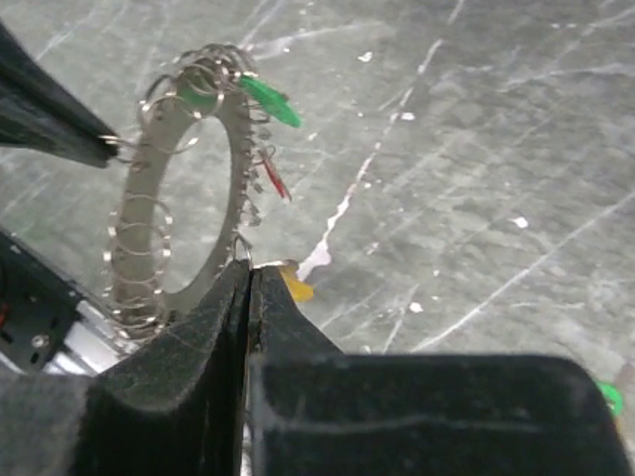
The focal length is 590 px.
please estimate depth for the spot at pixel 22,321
Depth: 493 mm.
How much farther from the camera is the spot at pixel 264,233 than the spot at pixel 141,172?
The spot at pixel 264,233 is 249 mm farther back.
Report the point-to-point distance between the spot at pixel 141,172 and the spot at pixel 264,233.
Somewhere around 251 mm.
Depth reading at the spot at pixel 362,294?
The camera is 439 mm from the spot at pixel 362,294.
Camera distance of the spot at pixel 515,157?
423 mm, roughly.
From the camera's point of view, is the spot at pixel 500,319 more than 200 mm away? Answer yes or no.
yes
